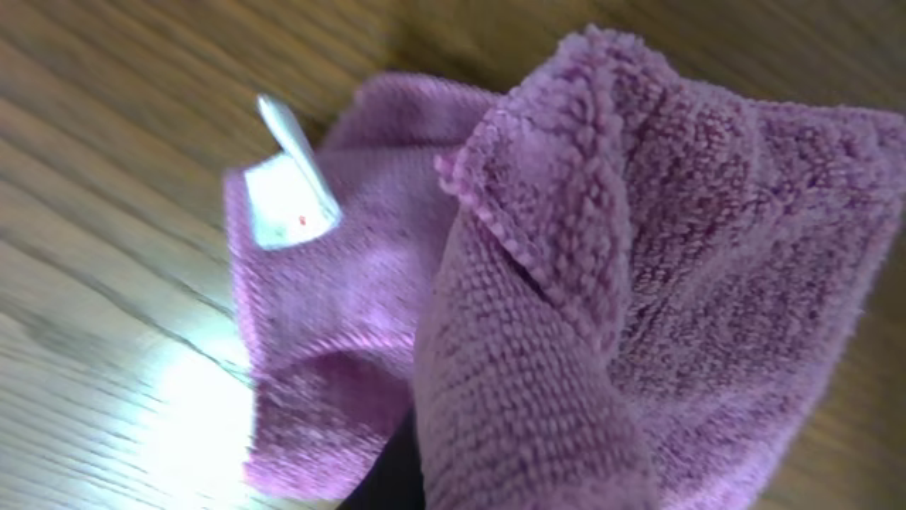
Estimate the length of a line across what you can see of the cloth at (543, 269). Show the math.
Physical size ~ 15.9 cm
Endpoints: (234, 269), (876, 269)
Apparent size = 876 - 234 = 642 px
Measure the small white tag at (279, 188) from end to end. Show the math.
Physical size ~ 2.4 cm
Endpoints: (265, 160), (305, 242)
Apparent size = sqrt((305 - 265)**2 + (242 - 160)**2) = 91 px
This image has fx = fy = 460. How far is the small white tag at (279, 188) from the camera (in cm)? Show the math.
Depth = focal length * physical size / apparent size = 460 * 2.4 / 91 = 12.1 cm
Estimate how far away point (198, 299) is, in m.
0.132
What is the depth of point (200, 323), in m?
0.133
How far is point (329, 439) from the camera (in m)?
0.122
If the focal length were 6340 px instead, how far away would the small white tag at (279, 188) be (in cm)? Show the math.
Depth = focal length * physical size / apparent size = 6340 * 2.4 / 91 = 167.2 cm
